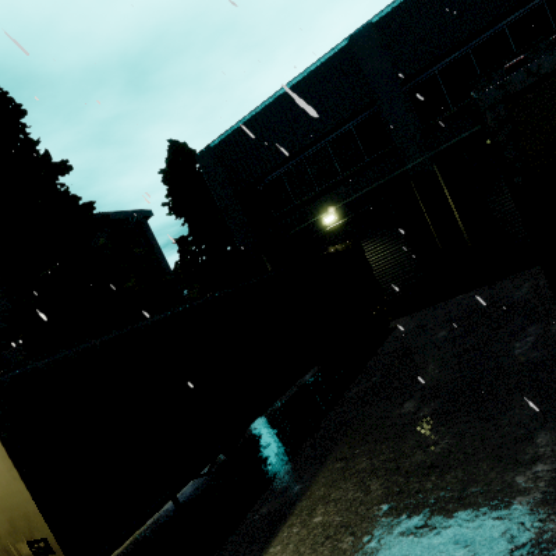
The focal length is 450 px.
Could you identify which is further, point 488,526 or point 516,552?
point 488,526

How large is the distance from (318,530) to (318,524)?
0.13 meters

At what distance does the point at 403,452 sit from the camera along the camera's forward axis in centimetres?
650

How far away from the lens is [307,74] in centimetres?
1802

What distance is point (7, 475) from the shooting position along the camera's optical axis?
200 inches

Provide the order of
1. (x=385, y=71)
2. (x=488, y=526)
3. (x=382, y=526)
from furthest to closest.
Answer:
(x=385, y=71)
(x=382, y=526)
(x=488, y=526)

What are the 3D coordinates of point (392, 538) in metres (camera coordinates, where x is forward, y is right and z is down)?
(4.64, 1.30, 2.93)

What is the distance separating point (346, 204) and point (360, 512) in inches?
557

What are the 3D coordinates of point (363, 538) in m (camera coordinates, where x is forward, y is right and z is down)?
(4.89, 1.01, 3.07)

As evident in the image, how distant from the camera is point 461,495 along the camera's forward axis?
4.81m

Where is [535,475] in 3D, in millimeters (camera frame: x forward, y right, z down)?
(4529, 2843, 2171)

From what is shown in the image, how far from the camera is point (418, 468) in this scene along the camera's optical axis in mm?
5818

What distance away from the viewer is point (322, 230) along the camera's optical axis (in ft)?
61.7

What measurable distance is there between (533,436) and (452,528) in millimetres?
1796

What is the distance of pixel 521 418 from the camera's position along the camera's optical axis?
5.83m

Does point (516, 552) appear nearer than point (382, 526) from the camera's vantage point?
Yes

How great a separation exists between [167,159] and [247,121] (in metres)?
5.85

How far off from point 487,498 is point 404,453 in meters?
1.94

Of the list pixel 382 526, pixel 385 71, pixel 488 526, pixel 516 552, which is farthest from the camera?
pixel 385 71

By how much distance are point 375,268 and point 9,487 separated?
15347mm

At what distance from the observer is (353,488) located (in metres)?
6.15

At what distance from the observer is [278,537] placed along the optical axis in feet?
19.1
